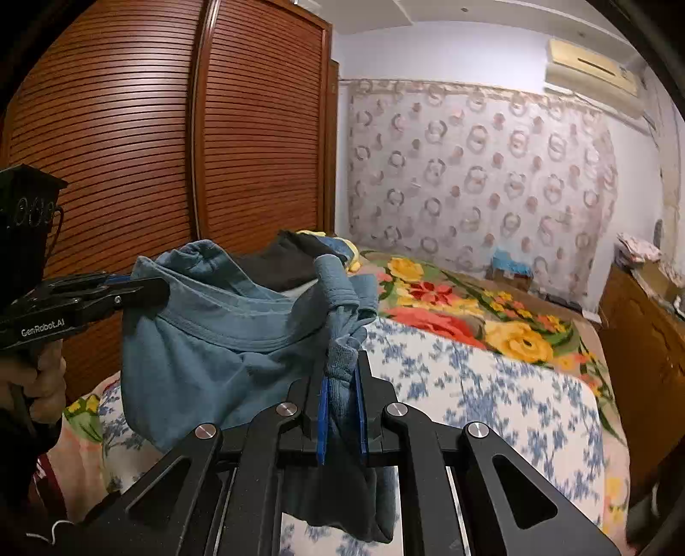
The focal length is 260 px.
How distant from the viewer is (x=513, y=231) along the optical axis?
1.66 meters

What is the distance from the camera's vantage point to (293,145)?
1.03 m

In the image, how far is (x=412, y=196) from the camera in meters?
1.99

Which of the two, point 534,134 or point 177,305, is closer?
point 177,305

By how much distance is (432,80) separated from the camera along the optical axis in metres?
1.47

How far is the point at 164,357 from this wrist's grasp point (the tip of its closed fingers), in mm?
118

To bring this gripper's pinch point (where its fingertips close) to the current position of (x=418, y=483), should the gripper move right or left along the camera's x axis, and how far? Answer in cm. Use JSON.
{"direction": "right", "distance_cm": 1.8}

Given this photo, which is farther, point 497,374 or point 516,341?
point 516,341

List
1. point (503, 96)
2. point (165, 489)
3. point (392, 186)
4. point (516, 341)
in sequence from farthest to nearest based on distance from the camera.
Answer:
point (392, 186) → point (503, 96) → point (516, 341) → point (165, 489)

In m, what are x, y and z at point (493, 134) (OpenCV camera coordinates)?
(1.108, -1.165, 1.446)

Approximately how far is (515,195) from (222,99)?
6.187 ft

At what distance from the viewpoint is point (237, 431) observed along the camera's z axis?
7.1 centimetres

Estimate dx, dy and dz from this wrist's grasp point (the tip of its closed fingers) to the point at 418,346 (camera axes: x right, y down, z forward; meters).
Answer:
(0.120, 0.038, 0.268)

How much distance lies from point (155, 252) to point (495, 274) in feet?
6.36

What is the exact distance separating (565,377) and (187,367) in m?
0.50

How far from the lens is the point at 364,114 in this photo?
186.8cm

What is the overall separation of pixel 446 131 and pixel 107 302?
7.084ft

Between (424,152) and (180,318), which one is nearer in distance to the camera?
(180,318)

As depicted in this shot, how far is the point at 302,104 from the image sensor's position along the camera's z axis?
98.7 cm

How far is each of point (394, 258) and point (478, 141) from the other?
1123mm

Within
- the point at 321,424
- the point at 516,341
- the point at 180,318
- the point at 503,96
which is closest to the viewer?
the point at 321,424

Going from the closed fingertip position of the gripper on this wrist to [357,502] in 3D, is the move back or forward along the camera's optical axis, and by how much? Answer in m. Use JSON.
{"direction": "back", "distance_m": 0.035}

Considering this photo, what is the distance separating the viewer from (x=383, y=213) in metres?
2.19

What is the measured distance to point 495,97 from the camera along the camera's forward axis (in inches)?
50.93

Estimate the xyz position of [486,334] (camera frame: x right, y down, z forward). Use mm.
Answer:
(597, 149, 968)

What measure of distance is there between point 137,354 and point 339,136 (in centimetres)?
240.2

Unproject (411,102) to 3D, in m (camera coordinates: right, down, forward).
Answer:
(0.564, -1.504, 1.640)
